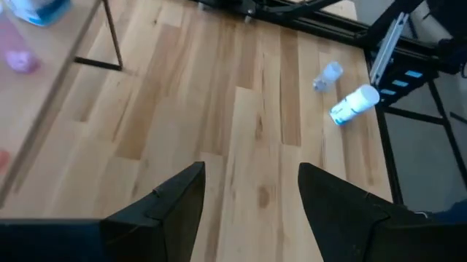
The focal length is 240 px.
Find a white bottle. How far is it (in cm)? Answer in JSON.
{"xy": [360, 100], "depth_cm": 40.8}
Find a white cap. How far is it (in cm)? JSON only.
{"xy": [333, 72], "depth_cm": 44.5}
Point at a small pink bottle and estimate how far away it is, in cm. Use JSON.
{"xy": [18, 55], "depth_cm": 20.9}
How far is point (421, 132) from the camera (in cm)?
166.7
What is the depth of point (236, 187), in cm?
37.0
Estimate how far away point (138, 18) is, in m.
0.459
